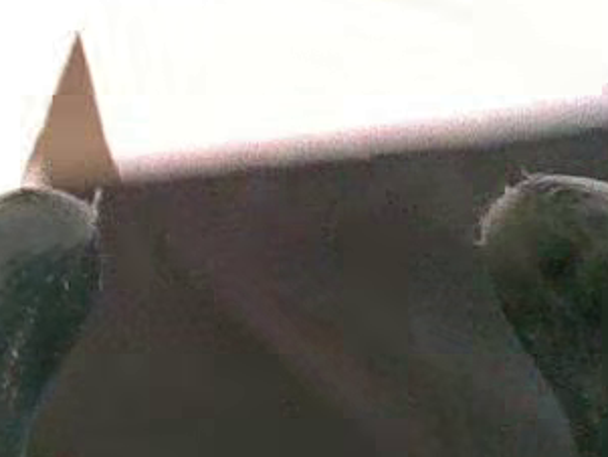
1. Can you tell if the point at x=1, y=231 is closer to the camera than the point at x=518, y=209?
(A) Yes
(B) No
(A)
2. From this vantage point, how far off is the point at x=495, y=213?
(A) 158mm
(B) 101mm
(B)
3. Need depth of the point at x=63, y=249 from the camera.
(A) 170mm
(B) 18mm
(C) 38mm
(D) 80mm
(D)
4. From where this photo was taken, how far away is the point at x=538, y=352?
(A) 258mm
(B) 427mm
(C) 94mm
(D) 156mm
(C)
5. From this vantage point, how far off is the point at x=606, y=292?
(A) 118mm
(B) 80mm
(B)
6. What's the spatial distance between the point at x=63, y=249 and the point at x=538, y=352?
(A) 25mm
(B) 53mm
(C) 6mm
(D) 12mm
(B)
